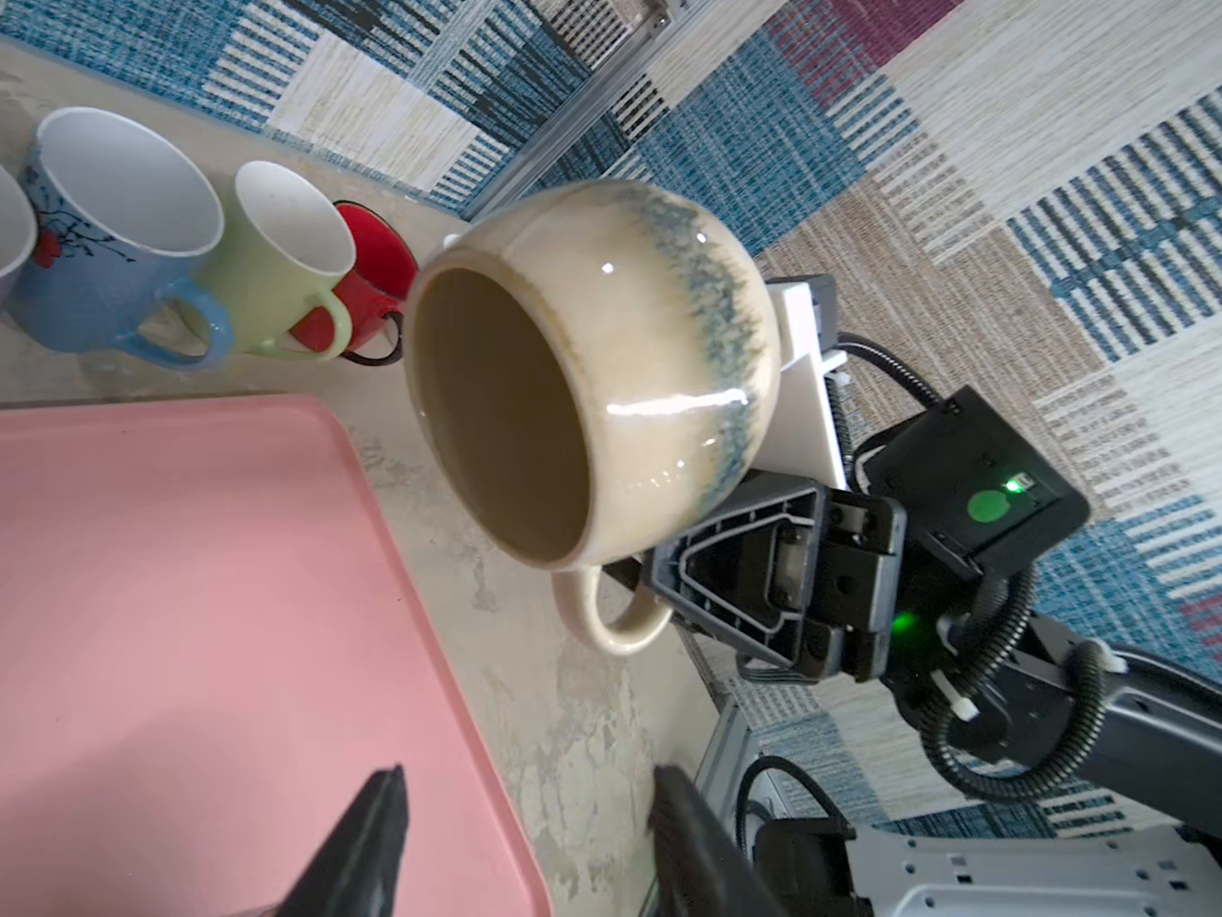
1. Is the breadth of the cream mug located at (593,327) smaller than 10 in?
Yes.
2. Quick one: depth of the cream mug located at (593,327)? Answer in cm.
It's 12.4 cm away.
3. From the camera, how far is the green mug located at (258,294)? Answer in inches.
Approximately 14.1 in.
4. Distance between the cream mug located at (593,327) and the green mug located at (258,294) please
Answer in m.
roughly 0.301 m
